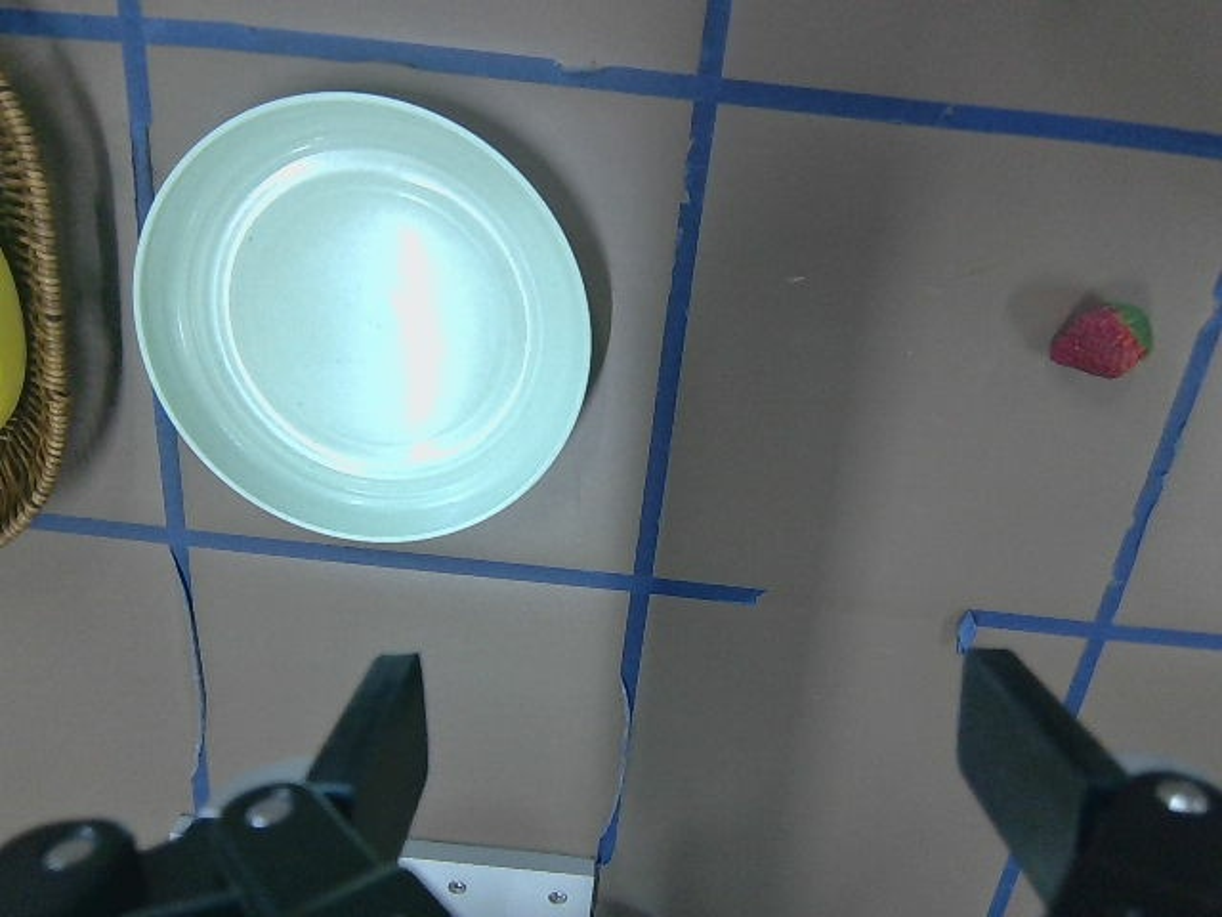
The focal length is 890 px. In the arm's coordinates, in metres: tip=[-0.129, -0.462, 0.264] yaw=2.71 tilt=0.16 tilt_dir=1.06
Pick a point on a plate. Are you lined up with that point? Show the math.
Plate: pixel (363, 314)
Where the gripper would land: (670, 333)
Error right in the image ≈ -0.137 m
Error up in the image ≈ 0.013 m
Image right, in the arm's axes = (cos(yaw), sin(yaw)) = (cos(2.71), sin(2.71)) = (-0.908, 0.418)
Image up, in the arm's axes = (-sin(yaw), cos(yaw)) = (-0.418, -0.908)
Move = error right * image right + error up * image up = -0.137 * (-0.908, 0.418) + 0.013 * (-0.418, -0.908) = (0.119, -0.069) m
Target = tip + move = (-0.129, -0.462) + (0.119, -0.069) = (-0.010, -0.531) m
Distance to move = sqrt(0.119^2 + (-0.069)^2) = 0.138 m
Lined up (within 0.02 m)? 0.138 >= 0.02, so no
